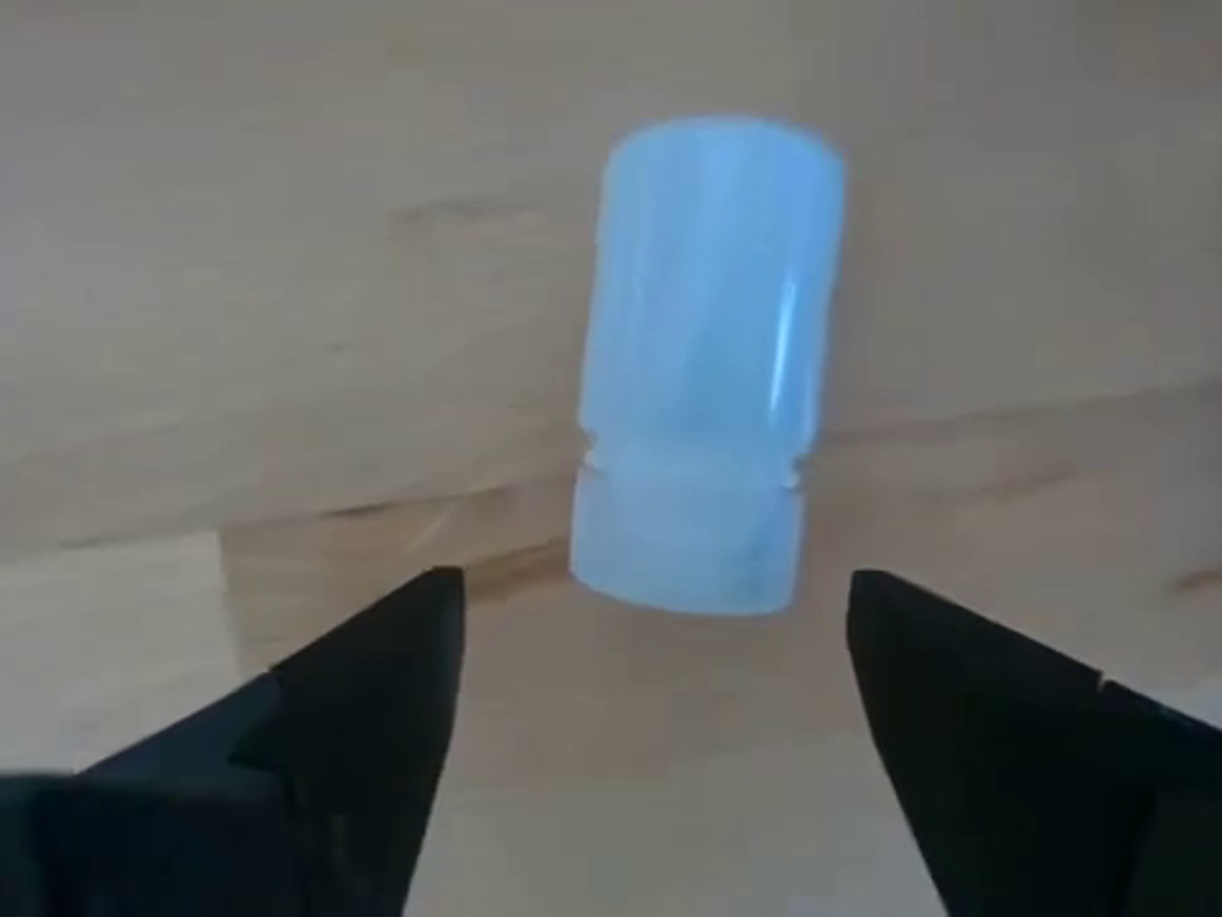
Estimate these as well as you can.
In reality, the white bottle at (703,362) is 3 cm wide.
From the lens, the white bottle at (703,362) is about 11 cm away.
